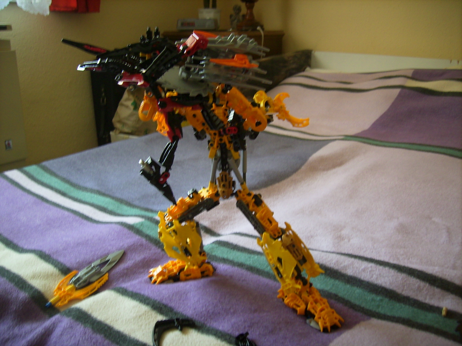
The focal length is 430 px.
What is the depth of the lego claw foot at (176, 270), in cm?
72.5
